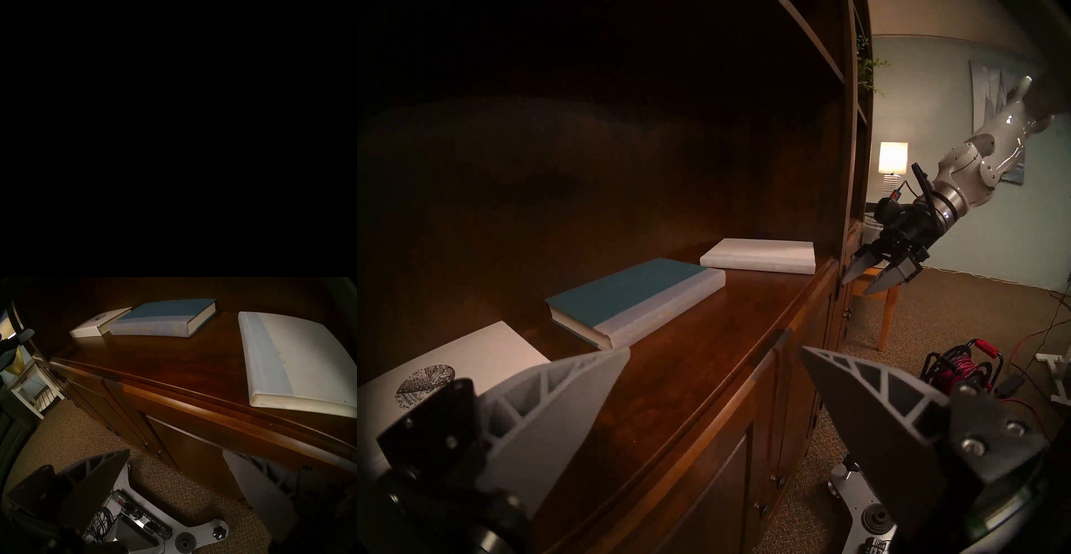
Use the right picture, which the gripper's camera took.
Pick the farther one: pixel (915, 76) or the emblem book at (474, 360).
Pixel (915, 76), it's more distant.
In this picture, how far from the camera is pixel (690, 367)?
Somewhere near 28.6 cm.
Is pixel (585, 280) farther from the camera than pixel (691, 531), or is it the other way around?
Pixel (585, 280), by depth.
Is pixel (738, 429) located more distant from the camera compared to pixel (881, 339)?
no
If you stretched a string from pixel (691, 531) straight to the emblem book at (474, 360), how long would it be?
Straight line: 28.3 cm.
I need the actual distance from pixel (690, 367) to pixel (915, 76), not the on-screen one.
Approximately 366.8 cm.
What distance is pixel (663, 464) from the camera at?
Somewhere near 19.0 cm.
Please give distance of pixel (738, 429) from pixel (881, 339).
I get 152.4 cm.
